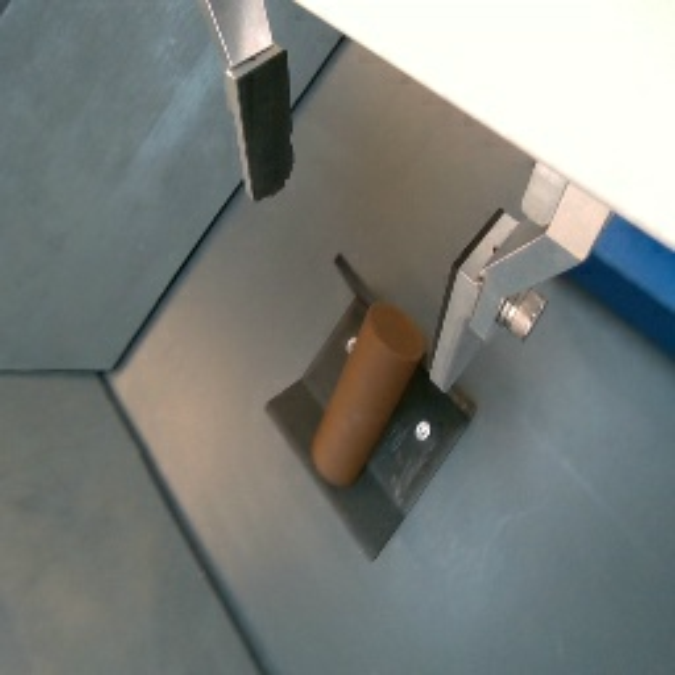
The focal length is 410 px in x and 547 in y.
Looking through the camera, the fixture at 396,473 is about 319 mm away.
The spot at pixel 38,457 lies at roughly 361 mm from the camera.
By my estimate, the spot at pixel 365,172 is 374 mm from the camera.
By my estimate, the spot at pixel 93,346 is 407 mm from the camera.
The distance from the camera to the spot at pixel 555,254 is 94 mm.
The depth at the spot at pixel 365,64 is 392 mm.
